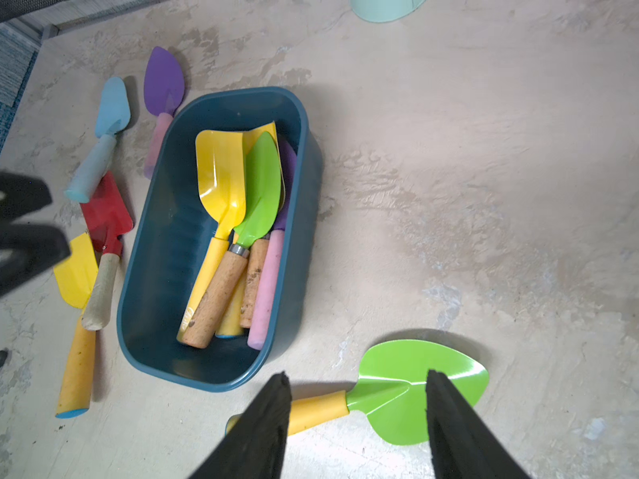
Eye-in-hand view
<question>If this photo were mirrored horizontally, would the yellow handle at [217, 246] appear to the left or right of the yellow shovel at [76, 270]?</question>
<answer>left</answer>
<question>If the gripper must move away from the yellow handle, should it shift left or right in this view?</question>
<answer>right</answer>
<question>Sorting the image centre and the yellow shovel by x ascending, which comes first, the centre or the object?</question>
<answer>the object</answer>
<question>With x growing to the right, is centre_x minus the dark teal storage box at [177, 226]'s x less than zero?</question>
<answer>no</answer>
